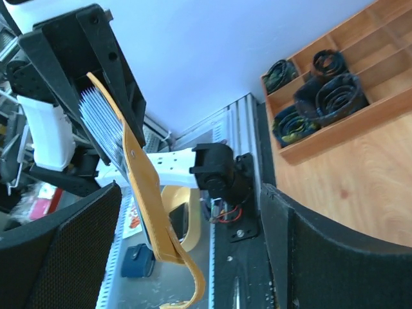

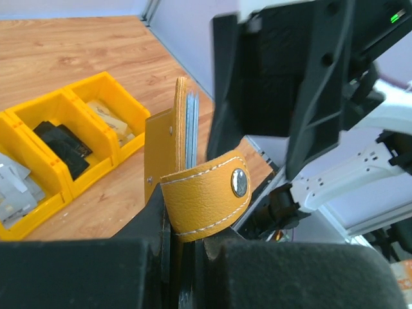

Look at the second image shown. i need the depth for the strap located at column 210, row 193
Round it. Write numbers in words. Eight centimetres.
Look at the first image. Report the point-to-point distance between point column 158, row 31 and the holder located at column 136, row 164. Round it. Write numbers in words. Fifty-five centimetres.
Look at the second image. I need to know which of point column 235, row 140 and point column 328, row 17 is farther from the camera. Point column 235, row 140.
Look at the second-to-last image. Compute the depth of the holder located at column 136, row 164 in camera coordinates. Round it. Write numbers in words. Nineteen centimetres.
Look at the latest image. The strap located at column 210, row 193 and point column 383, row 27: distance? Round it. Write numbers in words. Twenty-four centimetres.
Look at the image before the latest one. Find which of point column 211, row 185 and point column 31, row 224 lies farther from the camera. Point column 211, row 185.
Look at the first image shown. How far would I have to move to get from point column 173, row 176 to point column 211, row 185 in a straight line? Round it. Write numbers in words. Seven centimetres.
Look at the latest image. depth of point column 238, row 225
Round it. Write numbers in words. Sixty-eight centimetres.
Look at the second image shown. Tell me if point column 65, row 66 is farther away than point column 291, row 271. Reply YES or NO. YES.
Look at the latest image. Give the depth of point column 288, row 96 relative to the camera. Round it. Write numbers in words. Twenty-two centimetres.
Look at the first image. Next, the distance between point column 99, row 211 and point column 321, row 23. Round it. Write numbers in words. Sixty-six centimetres.
